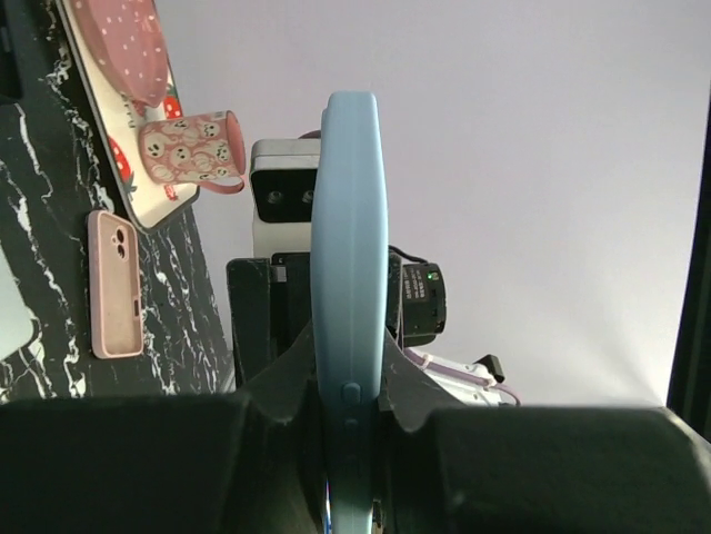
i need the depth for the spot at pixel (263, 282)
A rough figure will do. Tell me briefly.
Roughly 216 mm from the viewpoint.
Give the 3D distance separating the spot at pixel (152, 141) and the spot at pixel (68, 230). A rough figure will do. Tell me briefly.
Somewhere around 202 mm.
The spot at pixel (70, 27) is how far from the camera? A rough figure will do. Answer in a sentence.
That's 425 mm.
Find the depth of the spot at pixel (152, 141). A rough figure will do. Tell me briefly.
557 mm, roughly.
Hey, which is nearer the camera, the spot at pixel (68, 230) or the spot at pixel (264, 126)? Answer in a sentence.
That's the spot at pixel (68, 230).
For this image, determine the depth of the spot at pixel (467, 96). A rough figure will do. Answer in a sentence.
It's about 766 mm away.
